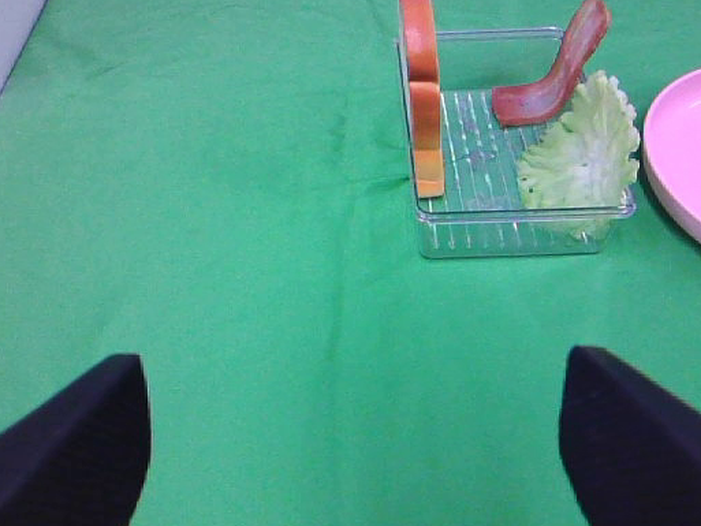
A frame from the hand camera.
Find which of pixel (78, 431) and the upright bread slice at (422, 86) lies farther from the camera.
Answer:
the upright bread slice at (422, 86)
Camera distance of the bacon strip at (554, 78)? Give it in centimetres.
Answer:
approx. 51.9 centimetres
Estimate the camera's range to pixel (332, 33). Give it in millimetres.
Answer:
approx. 597 millimetres
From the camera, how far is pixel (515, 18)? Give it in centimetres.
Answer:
approx. 60.6 centimetres
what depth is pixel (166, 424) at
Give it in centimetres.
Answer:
approx. 37.8 centimetres
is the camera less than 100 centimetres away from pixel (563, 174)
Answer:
yes
